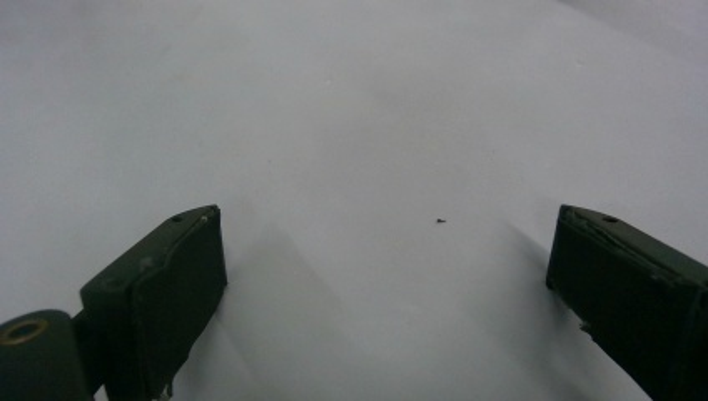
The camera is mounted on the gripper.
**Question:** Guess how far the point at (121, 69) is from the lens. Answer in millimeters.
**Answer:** ~136 mm

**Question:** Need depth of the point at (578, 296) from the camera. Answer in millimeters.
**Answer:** ~77 mm

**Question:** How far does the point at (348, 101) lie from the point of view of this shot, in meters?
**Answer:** ~0.128 m

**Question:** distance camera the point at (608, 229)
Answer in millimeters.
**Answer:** ~71 mm

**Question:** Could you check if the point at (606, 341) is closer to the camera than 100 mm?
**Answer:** yes

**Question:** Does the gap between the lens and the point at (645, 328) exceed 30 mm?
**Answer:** yes

